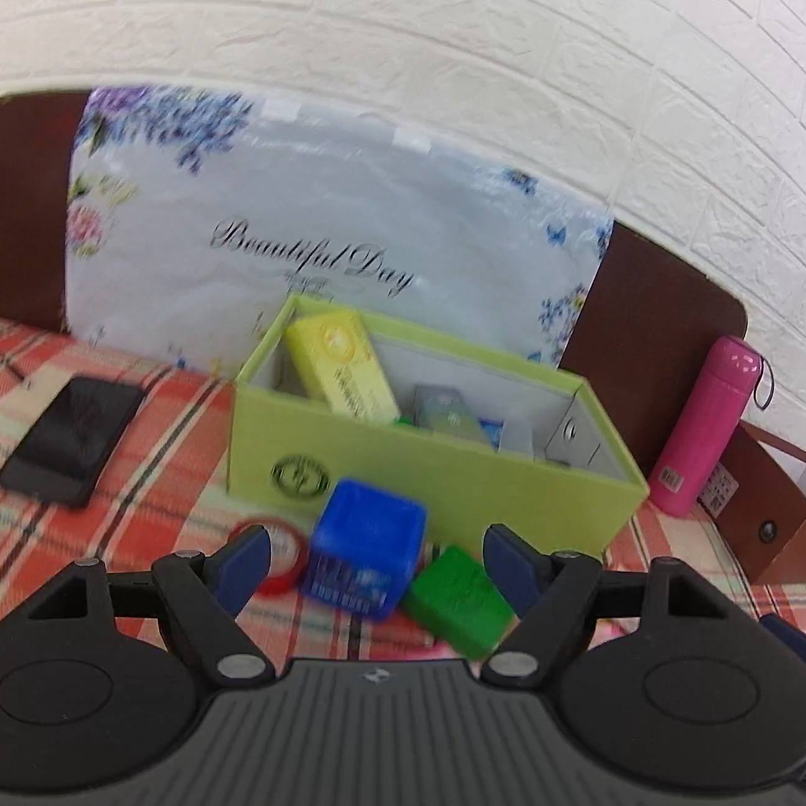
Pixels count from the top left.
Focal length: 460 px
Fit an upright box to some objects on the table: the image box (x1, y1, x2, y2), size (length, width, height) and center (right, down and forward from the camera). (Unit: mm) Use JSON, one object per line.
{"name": "blue cube", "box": [301, 479, 427, 619], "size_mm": [53, 49, 55], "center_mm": [-23, 86, 245]}

